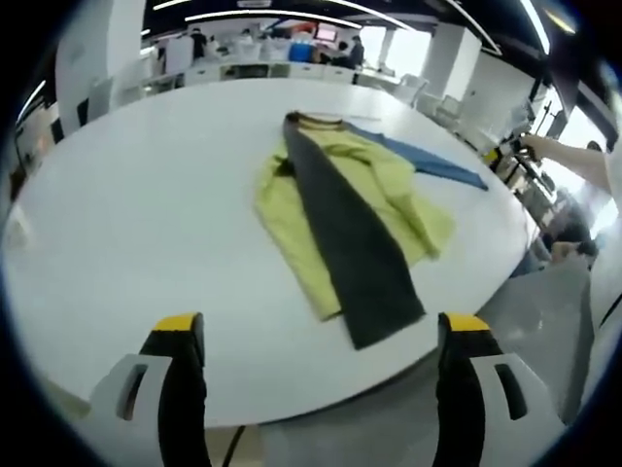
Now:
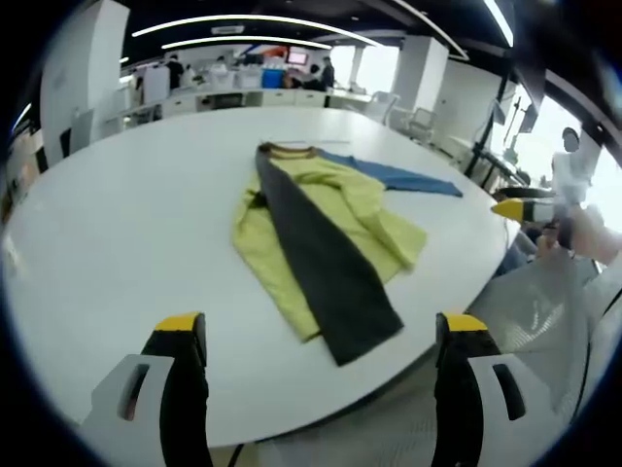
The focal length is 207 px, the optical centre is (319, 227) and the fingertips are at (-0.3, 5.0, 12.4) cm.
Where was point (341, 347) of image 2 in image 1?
[361, 330]
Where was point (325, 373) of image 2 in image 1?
[341, 356]
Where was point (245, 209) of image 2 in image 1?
[271, 176]
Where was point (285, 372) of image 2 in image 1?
[300, 351]
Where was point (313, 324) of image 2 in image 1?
[334, 302]
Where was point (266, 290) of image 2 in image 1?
[288, 262]
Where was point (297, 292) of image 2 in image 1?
[321, 266]
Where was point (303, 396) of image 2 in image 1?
[316, 379]
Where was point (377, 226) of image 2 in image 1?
[406, 207]
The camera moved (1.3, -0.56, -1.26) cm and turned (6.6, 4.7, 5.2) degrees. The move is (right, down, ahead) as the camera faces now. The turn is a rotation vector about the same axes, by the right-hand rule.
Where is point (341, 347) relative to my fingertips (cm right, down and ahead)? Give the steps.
Match in image 1: (361, 330)
Lens distortion: too large to triangulate
Depth ≈ 17.3 cm
Right of the camera ≈ 2.1 cm
Down from the camera ≈ 11.4 cm
Offset = (right, down, depth) - fingertips = (2.1, 11.4, 17.3) - (-0.3, 5.0, 12.4) = (2.4, 6.4, 4.9) cm
Between the fingers? no
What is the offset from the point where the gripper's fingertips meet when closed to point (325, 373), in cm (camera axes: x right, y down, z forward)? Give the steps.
Match in image 1: (341, 356)
Lens distortion: too large to triangulate
Depth ≈ 15.3 cm
Right of the camera ≈ 0.5 cm
Down from the camera ≈ 13.1 cm
Offset = (right, down, depth) - fingertips = (0.5, 13.1, 15.3) - (-0.3, 5.0, 12.4) = (0.8, 8.1, 2.9) cm
Between the fingers? no
